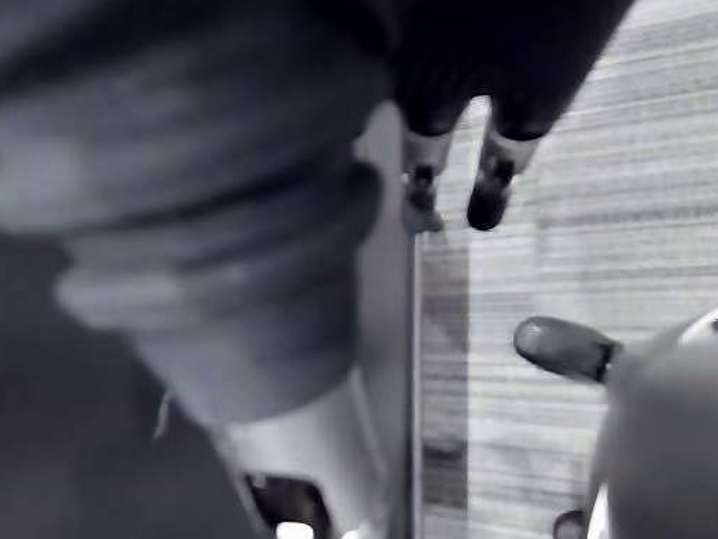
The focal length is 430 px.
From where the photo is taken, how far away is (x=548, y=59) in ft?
0.29

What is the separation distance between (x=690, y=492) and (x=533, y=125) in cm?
11.3

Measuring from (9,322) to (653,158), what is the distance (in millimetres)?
622

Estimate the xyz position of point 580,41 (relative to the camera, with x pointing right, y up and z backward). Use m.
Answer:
(0.043, 0.044, -0.084)

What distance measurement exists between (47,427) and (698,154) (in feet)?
2.11

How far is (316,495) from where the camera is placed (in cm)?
6.5

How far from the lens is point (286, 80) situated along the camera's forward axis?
4.8 cm

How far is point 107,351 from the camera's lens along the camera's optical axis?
12.0cm

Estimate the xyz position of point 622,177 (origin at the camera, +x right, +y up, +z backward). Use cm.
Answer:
(32.8, 11.5, -52.7)

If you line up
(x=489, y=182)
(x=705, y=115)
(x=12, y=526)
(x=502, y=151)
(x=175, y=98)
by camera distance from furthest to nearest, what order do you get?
1. (x=705, y=115)
2. (x=489, y=182)
3. (x=502, y=151)
4. (x=12, y=526)
5. (x=175, y=98)

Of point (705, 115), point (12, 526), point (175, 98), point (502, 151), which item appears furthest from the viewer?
point (705, 115)

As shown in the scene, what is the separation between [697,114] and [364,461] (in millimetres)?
626

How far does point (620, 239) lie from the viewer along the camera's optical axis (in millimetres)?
520

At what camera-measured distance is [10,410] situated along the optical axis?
3.83 inches

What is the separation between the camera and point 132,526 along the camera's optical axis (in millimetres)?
121

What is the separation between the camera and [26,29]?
0.04 metres

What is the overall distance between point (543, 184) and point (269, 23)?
23.09 inches

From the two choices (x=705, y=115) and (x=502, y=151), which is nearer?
(x=502, y=151)

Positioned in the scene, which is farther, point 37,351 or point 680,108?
point 680,108

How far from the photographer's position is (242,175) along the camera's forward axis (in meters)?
0.05

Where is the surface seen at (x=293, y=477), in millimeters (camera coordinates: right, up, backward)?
(-10, -32, -64)

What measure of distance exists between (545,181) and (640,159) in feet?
0.36

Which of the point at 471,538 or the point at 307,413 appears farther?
the point at 471,538
